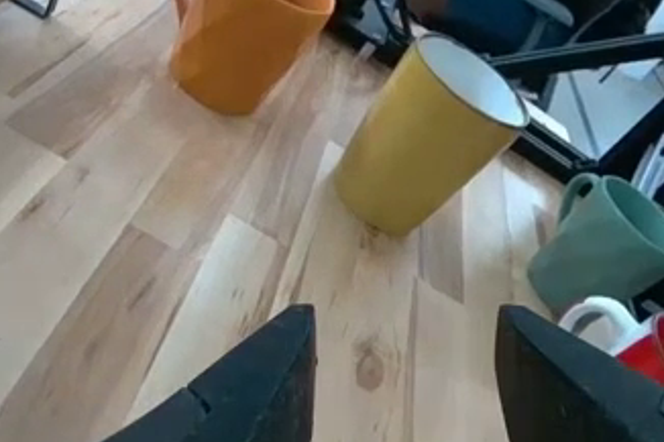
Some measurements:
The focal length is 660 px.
If someone wants the gripper to back off from the orange mug @ (x=257, y=9), which way, left or right, should they move it in the camera's view?
Right.
If a banner gradually covered the image from the bottom up, which of the green mug @ (x=620, y=247) or the orange mug @ (x=257, y=9) would be hidden first?
The green mug.
Which of the green mug @ (x=620, y=247) or the orange mug @ (x=257, y=9) survives longer if the picture is cropped downward from its top?
The green mug.
If a detector's box slid from the orange mug @ (x=257, y=9) onto the green mug @ (x=620, y=247) by mistake, did it slide left or right?
Right.
